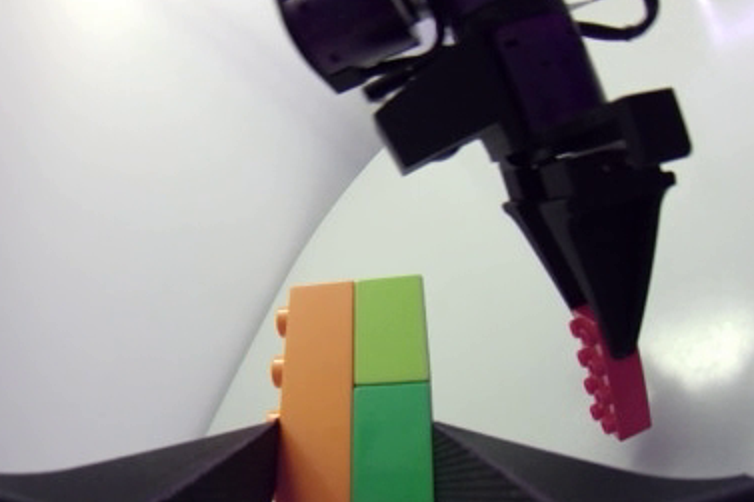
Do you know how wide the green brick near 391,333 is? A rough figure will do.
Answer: 2 cm
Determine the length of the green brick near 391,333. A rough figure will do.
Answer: 3 cm
